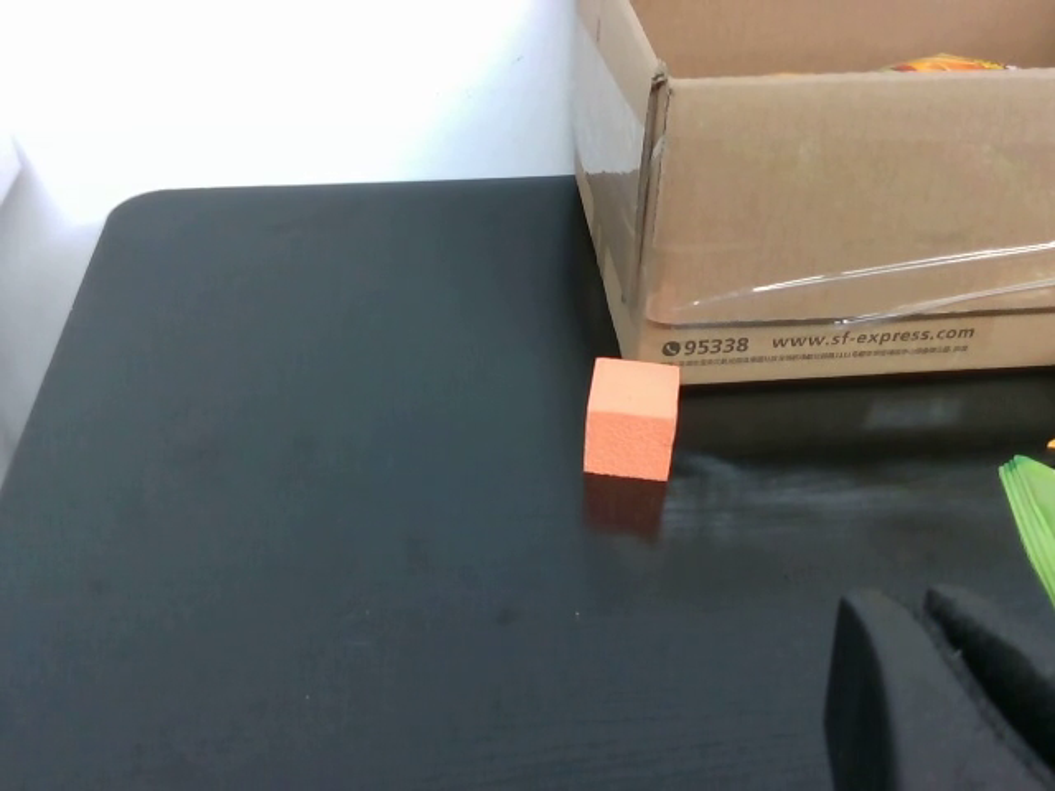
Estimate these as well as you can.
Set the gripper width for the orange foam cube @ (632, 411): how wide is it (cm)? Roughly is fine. 4 cm.
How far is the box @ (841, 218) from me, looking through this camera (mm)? 418 mm.
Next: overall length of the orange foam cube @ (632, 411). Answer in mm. 51 mm.
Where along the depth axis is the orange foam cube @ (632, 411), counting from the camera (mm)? 415 mm.
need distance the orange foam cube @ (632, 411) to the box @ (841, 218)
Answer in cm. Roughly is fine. 12 cm.
